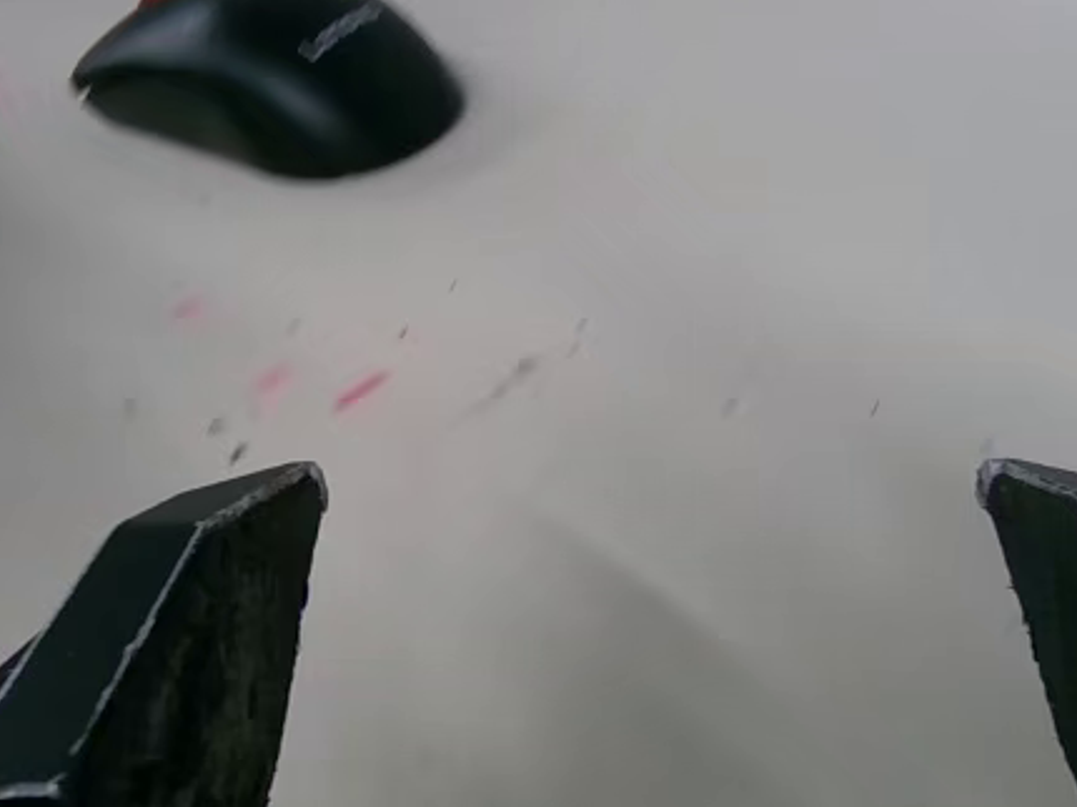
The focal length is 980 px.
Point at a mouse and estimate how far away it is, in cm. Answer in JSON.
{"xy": [276, 68], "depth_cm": 25.5}
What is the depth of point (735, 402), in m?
0.189
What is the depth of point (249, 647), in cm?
7.9
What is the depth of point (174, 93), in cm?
26.6
